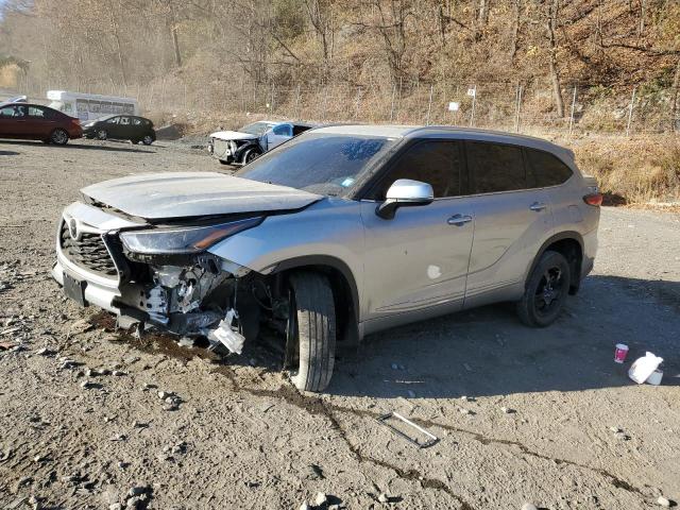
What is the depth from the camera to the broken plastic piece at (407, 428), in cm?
334.6
